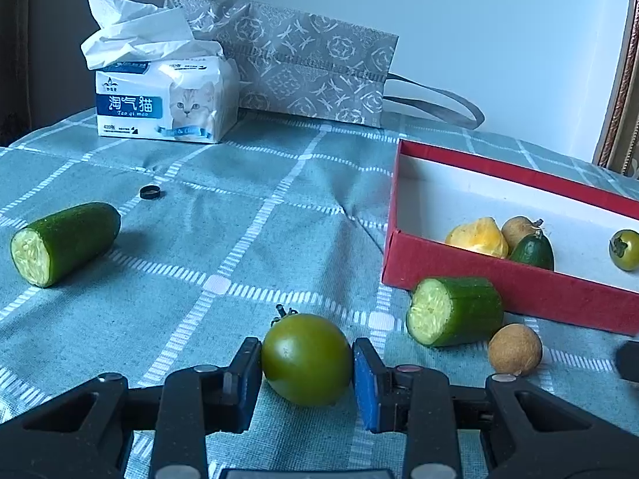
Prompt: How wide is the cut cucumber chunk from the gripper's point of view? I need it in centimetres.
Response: 3.3cm

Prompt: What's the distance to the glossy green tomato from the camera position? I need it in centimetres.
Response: 13.9cm

